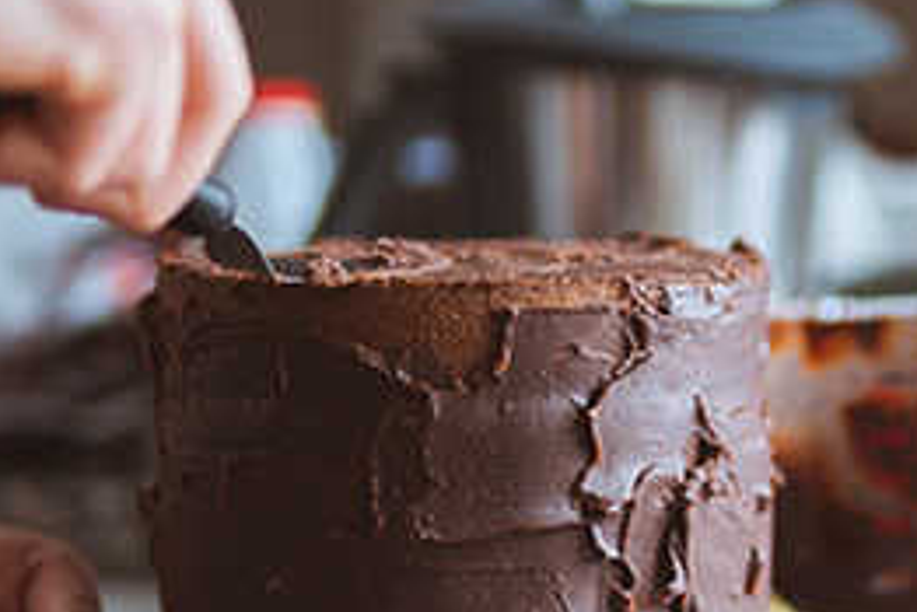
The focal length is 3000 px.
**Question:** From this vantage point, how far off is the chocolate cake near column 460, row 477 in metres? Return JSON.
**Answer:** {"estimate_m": 0.87}

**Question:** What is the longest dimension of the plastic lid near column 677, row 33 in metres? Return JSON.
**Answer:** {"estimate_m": 0.25}

